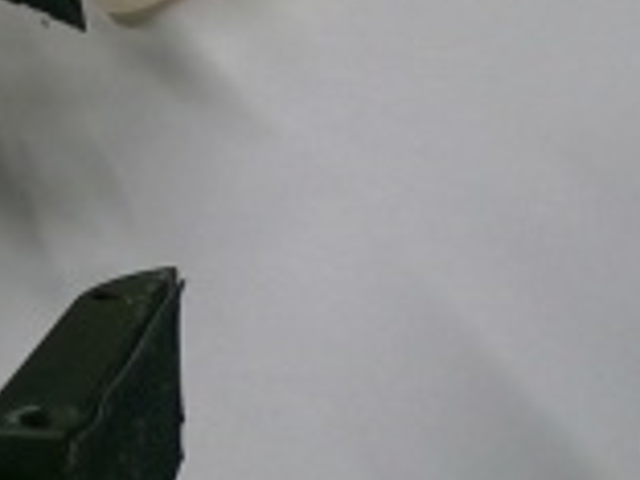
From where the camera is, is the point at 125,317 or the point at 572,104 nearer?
the point at 125,317

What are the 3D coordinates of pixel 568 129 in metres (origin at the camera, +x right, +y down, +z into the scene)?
(0.068, -0.030, 0.245)

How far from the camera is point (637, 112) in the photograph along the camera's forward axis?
0.791ft

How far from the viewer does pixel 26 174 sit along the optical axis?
0.32 m

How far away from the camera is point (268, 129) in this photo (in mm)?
288

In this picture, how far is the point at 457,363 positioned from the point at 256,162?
101 mm

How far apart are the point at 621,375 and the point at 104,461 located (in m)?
0.15

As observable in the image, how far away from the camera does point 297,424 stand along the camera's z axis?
21.8 centimetres

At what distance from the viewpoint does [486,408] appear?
0.20 meters

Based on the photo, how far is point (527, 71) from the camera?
0.869 ft

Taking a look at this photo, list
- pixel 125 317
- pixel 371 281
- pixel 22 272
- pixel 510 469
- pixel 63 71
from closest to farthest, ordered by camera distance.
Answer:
pixel 125 317 → pixel 510 469 → pixel 371 281 → pixel 22 272 → pixel 63 71

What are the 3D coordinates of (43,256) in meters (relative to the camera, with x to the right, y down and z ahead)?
(-0.089, 0.005, 0.288)

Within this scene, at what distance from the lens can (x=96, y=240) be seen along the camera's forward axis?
0.933ft

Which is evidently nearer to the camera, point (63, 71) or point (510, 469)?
point (510, 469)

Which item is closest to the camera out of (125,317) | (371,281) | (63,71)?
(125,317)

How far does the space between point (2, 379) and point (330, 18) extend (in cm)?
16.1

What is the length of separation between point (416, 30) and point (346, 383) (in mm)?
129

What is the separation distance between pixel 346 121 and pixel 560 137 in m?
0.07

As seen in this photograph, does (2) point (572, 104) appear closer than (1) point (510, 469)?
No

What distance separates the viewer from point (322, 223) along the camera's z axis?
0.26 metres

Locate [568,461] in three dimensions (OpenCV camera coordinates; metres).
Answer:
(0.053, 0.048, 0.189)

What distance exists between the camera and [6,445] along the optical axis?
68 mm

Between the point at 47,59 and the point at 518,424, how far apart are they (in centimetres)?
24.7
